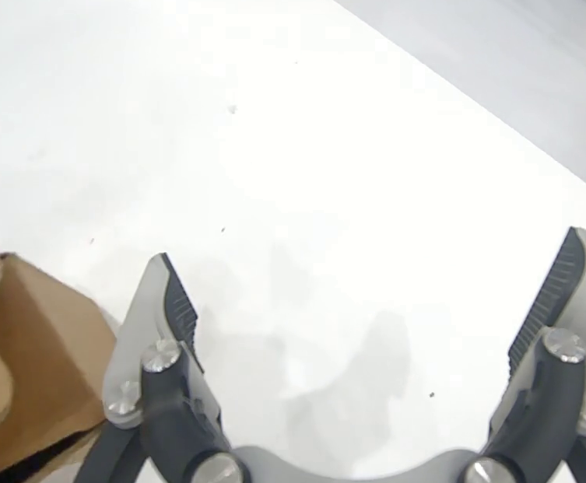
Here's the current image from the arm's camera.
farther target (the spot at pixel x=546, y=475, the spot at pixel x=258, y=194) ... The spot at pixel x=258, y=194
the spot at pixel x=442, y=204 distance from viewpoint ... 28.8 centimetres
farther item, the spot at pixel x=231, y=140 vs the spot at pixel x=471, y=23 ... The spot at pixel x=471, y=23
the spot at pixel x=300, y=15 distance to camera ... 36.2 centimetres
